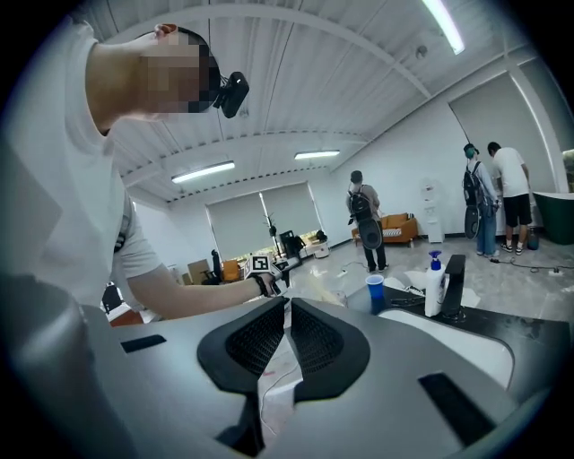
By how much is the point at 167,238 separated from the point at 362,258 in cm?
533.5

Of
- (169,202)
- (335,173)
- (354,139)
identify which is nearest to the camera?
(354,139)

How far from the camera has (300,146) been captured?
288.3 centimetres

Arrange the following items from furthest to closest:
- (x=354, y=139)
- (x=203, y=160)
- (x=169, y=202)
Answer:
(x=169, y=202), (x=354, y=139), (x=203, y=160)

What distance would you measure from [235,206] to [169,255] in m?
2.549

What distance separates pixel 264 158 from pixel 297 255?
265.9cm

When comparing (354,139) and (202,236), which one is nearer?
(354,139)

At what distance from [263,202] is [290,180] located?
3.874 feet

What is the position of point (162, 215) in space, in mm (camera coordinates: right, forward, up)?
(-3835, 3244, 498)

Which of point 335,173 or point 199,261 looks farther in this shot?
point 335,173

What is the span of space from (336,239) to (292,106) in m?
4.146

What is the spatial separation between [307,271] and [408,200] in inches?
116.74

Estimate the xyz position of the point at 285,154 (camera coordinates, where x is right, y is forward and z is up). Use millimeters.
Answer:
(-67, 3103, 1928)

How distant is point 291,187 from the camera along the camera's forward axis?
451.6cm

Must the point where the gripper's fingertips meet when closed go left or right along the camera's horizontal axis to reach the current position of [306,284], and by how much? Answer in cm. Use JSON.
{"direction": "right", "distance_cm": 34.4}

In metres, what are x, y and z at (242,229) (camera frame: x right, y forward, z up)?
(-1.395, 4.005, 0.085)

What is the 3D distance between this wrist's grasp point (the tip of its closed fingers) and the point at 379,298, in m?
0.557

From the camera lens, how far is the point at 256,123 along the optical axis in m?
1.804

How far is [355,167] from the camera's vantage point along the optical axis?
3715mm

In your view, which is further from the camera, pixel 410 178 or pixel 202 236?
pixel 202 236

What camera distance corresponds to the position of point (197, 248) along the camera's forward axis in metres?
3.561

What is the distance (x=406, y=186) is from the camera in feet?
8.094

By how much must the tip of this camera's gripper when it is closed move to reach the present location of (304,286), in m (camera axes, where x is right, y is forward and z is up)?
(0.303, 2.264, -0.949)

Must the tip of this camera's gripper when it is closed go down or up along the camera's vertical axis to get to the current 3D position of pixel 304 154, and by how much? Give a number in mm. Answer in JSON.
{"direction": "up", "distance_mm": 1675}

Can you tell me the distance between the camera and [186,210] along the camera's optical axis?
3485mm

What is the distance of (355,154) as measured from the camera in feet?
11.679

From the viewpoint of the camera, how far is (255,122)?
5.830 ft
